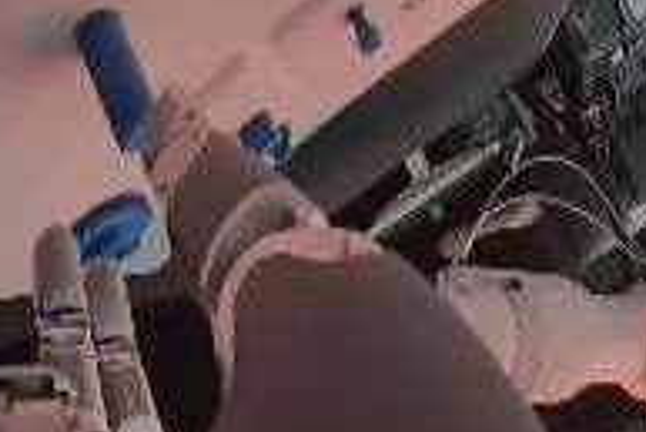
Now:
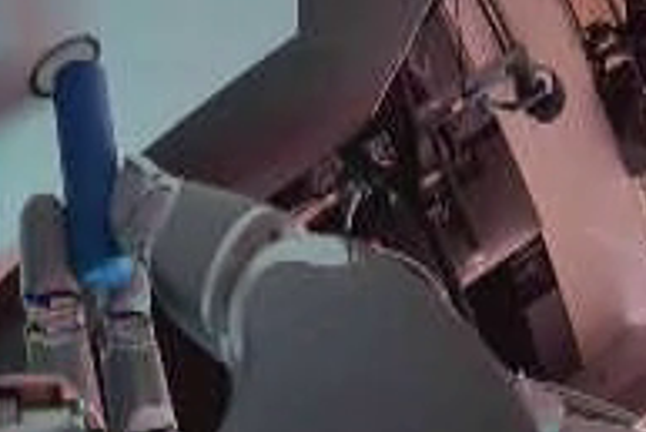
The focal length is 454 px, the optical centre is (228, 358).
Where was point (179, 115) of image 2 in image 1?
[436, 33]
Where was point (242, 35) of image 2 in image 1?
out of view
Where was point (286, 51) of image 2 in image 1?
[491, 1]
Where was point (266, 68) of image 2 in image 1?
[483, 8]
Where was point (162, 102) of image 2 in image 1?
[433, 22]
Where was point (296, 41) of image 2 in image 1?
out of view
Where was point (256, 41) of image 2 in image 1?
out of view
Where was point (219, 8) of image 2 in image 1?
out of view
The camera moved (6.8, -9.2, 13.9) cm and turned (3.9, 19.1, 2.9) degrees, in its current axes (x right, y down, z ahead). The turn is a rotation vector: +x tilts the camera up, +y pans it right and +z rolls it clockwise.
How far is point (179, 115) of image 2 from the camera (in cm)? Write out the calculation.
In image 1: (436, 33)
Lens distortion: too large to triangulate
Depth by eye: about 20.9 cm
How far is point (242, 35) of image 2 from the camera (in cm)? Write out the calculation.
In image 1: out of view, so can't triangulate
Depth by eye: about 17.7 cm
